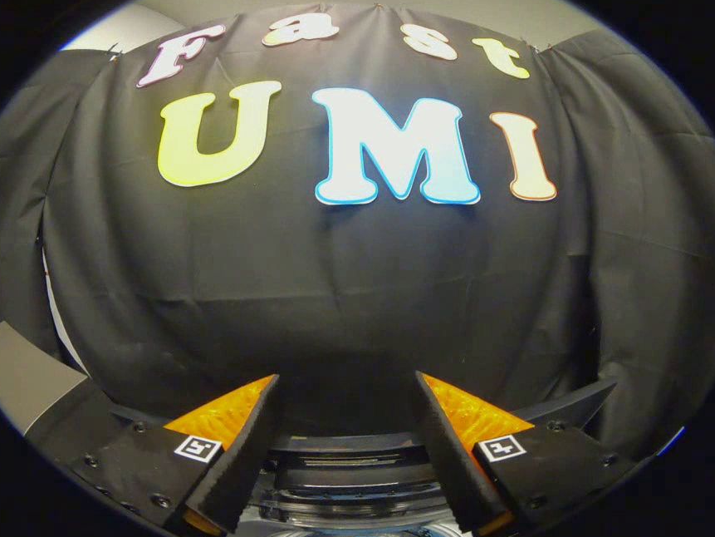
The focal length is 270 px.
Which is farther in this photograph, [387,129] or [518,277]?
[518,277]

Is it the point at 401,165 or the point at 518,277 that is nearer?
the point at 401,165

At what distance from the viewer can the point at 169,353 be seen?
514mm

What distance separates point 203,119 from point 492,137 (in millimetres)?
700

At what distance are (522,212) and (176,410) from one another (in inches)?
44.90

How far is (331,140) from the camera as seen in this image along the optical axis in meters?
0.453

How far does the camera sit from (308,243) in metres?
0.486

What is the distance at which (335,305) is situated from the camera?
501 millimetres

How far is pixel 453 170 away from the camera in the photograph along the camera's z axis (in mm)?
504

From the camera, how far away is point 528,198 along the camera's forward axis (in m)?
0.552

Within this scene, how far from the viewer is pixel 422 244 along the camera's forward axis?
0.512 m

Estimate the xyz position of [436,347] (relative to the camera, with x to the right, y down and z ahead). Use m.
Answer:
(0.177, 0.201, 0.558)

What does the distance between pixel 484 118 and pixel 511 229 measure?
1.097 feet

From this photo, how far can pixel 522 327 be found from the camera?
0.627 m

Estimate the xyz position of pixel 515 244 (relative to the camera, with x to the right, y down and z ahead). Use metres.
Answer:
(0.383, -0.066, 0.565)

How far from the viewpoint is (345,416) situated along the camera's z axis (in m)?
0.560

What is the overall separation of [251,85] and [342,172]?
38.1cm

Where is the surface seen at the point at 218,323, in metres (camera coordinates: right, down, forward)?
(-0.287, 0.132, 0.491)

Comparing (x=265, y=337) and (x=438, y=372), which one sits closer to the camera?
(x=265, y=337)

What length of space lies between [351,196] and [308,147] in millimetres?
153

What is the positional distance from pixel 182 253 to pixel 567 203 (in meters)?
0.996
